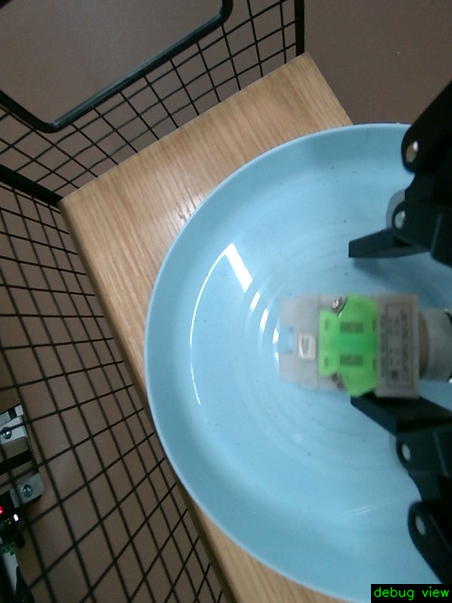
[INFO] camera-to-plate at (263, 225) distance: 16.5 centimeters
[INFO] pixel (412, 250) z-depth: 13.4 centimeters
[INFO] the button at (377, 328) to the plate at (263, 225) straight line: 6.6 centimeters
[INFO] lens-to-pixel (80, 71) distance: 39.9 centimeters
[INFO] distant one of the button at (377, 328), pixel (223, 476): pixel (223, 476)
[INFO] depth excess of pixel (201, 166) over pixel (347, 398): 2.7 centimeters
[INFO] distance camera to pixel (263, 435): 16.0 centimeters
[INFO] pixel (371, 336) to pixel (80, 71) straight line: 43.2 centimeters
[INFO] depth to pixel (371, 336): 13.4 centimeters
